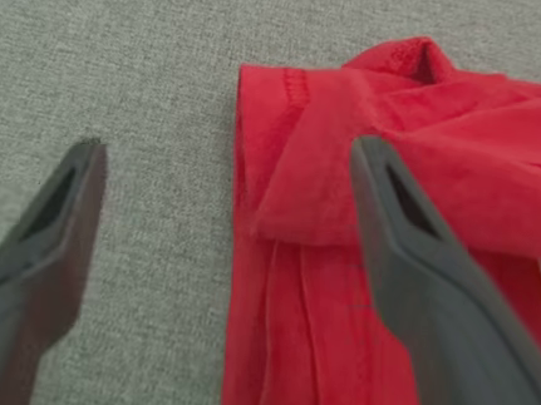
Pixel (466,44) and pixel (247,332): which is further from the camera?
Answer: pixel (466,44)
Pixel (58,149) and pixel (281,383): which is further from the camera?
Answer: pixel (58,149)
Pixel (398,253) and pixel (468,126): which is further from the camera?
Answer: pixel (468,126)
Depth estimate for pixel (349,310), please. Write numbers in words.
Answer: fourteen centimetres
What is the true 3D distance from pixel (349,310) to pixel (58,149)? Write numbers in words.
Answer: eight centimetres
